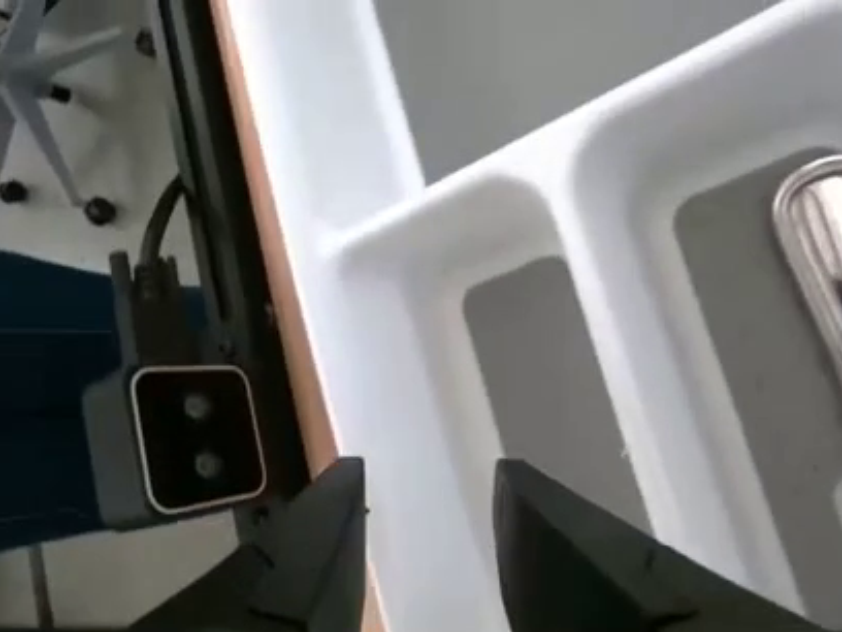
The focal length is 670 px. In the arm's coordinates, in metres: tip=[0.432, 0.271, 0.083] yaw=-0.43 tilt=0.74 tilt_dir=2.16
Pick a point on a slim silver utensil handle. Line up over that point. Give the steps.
Slim silver utensil handle: pixel (836, 199)
Going straight down, the gripper lands at: (588, 448)
Gap right in the image ≈ 0.051 m
Gap up in the image ≈ 0.053 m
Image right, in the arm's axes = (cos(yaw), sin(yaw)) = (cos(-0.43), sin(-0.43)) = (0.909, -0.417)
Image up, in the arm's axes = (-sin(yaw), cos(yaw)) = (0.417, 0.909)
Move = gap right × image right + gap up × image up = 0.051 × (0.909, -0.417) + 0.053 × (0.417, 0.909) = (0.068, 0.027) m
Target = tip + move = (0.432, 0.271) + (0.068, 0.027) = (0.500, 0.298) m
Length of the move = √(0.068² + 0.027²) = 0.073 m
Lined up before the move (within 0.02 m)? 0.073 ≥ 0.02, so no
